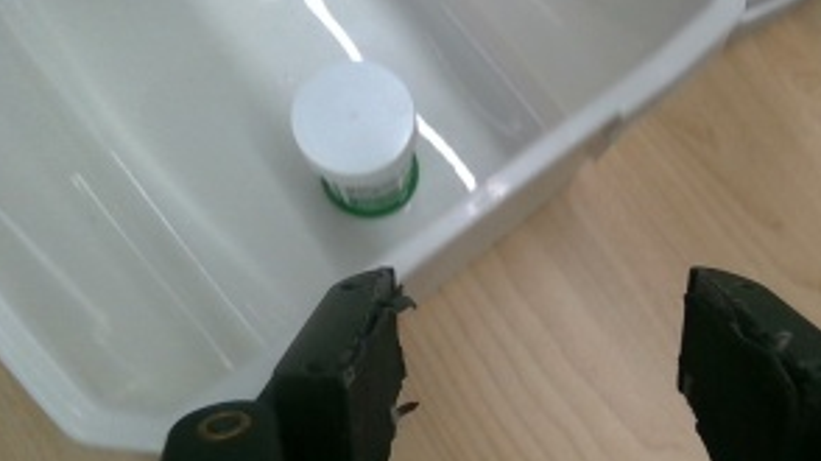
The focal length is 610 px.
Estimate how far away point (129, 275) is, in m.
0.24
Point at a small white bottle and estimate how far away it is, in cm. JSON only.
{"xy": [353, 104], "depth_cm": 18.9}
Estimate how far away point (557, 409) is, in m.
0.24
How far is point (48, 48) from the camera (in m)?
0.24
